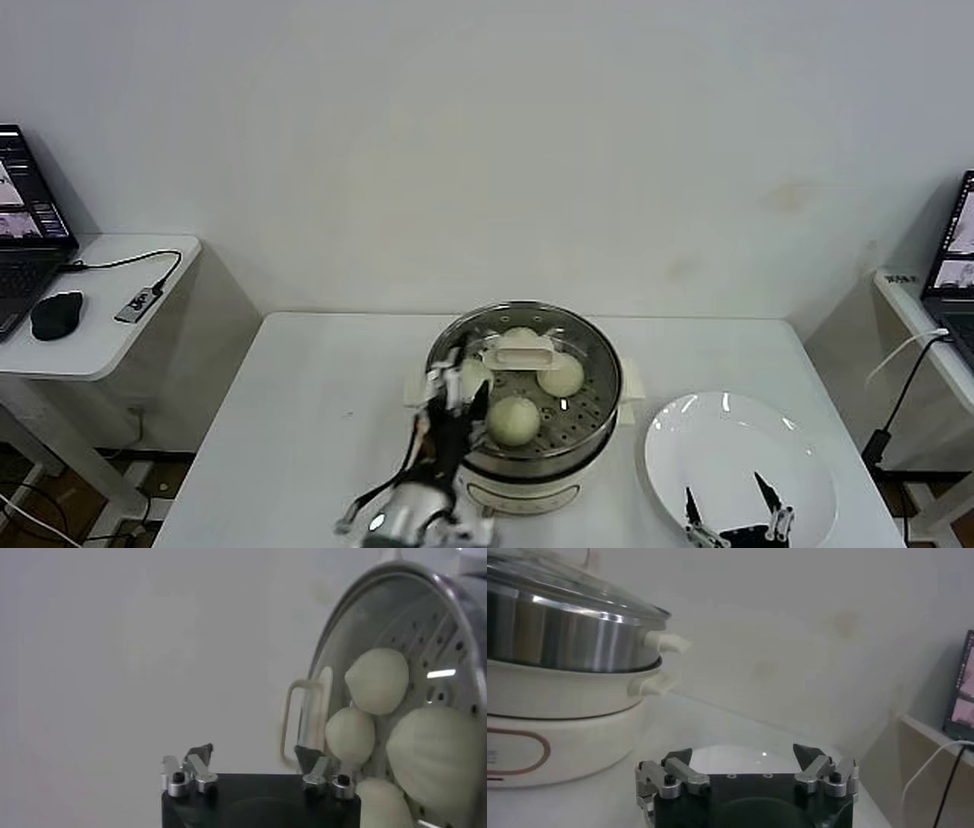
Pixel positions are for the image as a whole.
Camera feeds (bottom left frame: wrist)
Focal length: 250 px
distance from the cover at column 403, row 625 to the baozi at column 378, row 680? No need to be exact. Use a full sentence.
The vector from the cover at column 403, row 625 to the baozi at column 378, row 680 has a length of 3 in.
The cover at column 403, row 625 is it farther from camera than pixel column 92, row 790? Reply YES or NO.
NO
Estimate the distance between the camera and pixel column 180, row 618. No need to be exact. Use a full sentence.
Seen from the camera, pixel column 180, row 618 lies at a depth of 23 in.
Which object, pixel column 15, row 771 or the baozi at column 378, row 680, has more distance to the camera? Use a full sentence.
Comparing the baozi at column 378, row 680 and pixel column 15, row 771, the more distant object is pixel column 15, row 771.
I'd like the distance from the camera to pixel column 233, row 735. No need to be exact. Use a full sentence.
Along the camera's viewing axis, pixel column 233, row 735 is 22 in out.
